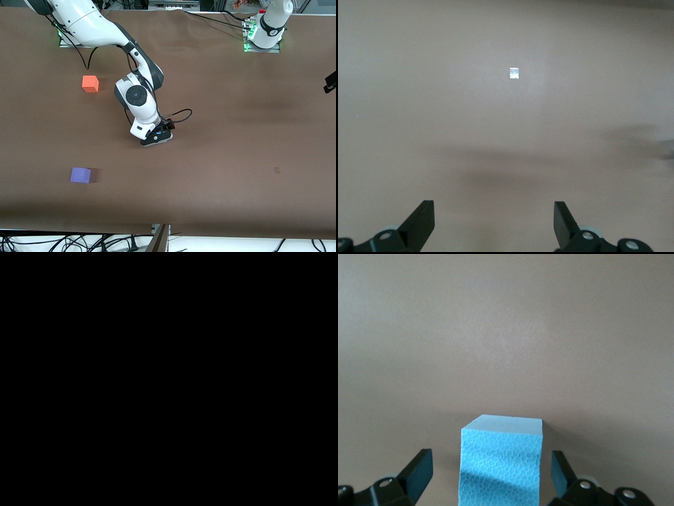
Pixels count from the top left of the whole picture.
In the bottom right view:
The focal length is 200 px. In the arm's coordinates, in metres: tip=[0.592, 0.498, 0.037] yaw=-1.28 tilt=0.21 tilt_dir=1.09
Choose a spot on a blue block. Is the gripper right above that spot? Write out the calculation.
Blue block: pixel (501, 461)
Spot straight below the gripper: (494, 454)
Gap right in the picture ≈ 0.009 m
Gap up in the picture ≈ 0.002 m
Picture right, in the arm's axes = (cos(yaw), sin(yaw)) = (cos(-1.28), sin(-1.28)) = (0.287, -0.958)
Picture up, in the arm's axes = (-sin(yaw), cos(yaw)) = (0.958, 0.287)
Move = gap right · picture right + gap up · picture up = 0.009 · (0.287, -0.958) + 0.002 · (0.958, 0.287) = (0.004, -0.008) m
Target = tip + move = (0.592, 0.498) + (0.004, -0.008) = (0.596, 0.490) m
Distance to move = √(0.004² + (-0.008)²) = 0.009 m
Lined up (within 0.02 m)? 0.009 < 0.02, so yes
